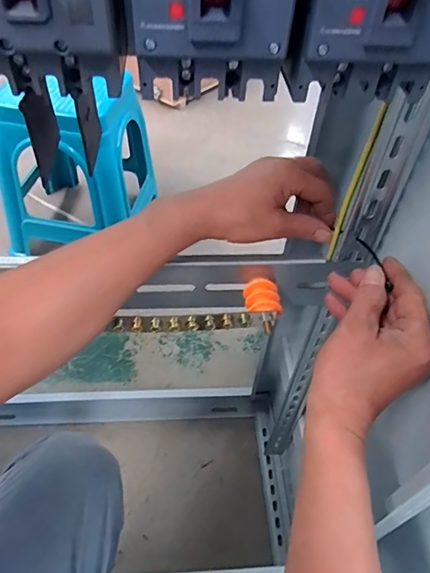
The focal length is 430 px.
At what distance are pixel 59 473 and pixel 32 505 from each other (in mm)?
37

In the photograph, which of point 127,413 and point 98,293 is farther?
point 127,413

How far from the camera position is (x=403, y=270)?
354 mm

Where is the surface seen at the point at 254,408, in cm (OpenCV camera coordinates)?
(8.9, 27.7, 97.6)

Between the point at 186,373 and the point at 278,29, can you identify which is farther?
the point at 186,373

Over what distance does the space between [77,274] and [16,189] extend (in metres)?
0.841

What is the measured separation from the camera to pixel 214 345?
1.093 m

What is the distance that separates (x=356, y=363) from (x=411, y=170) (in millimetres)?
172

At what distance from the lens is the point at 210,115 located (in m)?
1.884

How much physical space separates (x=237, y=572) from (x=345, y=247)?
483 millimetres

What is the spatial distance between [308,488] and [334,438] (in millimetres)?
40

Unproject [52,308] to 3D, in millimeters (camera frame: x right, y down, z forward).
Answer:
(-126, 17, 333)

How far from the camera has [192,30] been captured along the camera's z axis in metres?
0.197

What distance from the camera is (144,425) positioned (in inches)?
37.80

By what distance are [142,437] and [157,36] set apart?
0.870m

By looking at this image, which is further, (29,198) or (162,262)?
(29,198)

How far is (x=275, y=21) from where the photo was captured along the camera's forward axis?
20.0 cm

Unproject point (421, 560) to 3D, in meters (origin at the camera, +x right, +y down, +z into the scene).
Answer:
(0.250, 0.331, 0.521)

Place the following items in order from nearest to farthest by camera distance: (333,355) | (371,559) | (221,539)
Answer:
(371,559), (333,355), (221,539)

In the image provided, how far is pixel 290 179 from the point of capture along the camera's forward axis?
1.265 feet

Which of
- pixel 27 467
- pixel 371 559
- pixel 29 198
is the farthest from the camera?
pixel 29 198

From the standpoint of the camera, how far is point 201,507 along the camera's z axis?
33.85 inches

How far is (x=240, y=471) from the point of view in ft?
2.943
